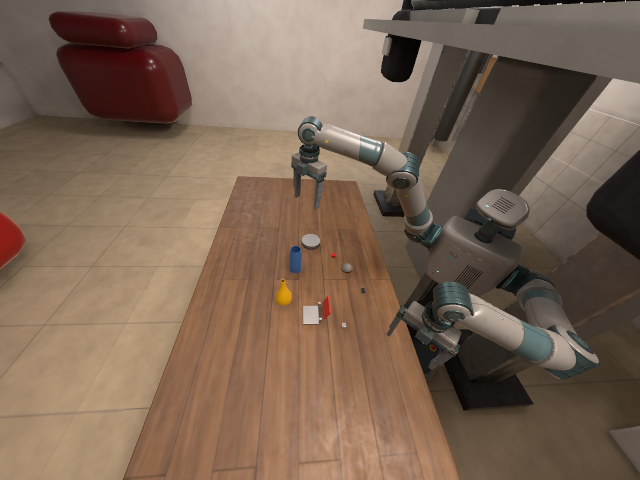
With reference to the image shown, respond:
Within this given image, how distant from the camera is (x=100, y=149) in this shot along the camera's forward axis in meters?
3.969

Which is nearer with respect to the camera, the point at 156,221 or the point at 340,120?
the point at 156,221

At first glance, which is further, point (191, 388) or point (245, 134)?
point (245, 134)

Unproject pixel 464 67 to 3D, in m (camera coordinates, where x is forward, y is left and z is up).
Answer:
(4.067, -2.553, 3.048)

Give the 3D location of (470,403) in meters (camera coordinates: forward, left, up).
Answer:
(1.626, -1.063, -1.154)

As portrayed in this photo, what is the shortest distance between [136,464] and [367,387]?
0.824 m

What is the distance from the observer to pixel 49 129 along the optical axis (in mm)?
4357

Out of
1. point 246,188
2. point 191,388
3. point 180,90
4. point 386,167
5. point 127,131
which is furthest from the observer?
point 127,131

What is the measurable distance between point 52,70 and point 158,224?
4570mm

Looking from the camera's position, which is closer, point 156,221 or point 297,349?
point 297,349

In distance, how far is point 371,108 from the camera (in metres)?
5.138

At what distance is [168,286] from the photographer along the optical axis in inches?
85.77

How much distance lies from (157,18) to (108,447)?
5.845 m

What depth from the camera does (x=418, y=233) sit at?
1038 mm

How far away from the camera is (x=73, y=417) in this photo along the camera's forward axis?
1.455 m

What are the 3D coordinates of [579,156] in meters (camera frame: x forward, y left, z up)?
(2.744, -3.093, 0.995)

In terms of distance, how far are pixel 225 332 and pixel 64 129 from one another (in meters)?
6.127

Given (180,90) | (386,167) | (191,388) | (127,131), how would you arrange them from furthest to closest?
(127,131) → (180,90) → (191,388) → (386,167)

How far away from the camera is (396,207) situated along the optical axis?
331.6 centimetres

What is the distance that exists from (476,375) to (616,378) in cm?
136.2

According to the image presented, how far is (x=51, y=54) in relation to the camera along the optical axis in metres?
4.167

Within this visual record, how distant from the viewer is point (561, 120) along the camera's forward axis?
133.1 cm

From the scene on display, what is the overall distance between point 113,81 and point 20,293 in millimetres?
3529
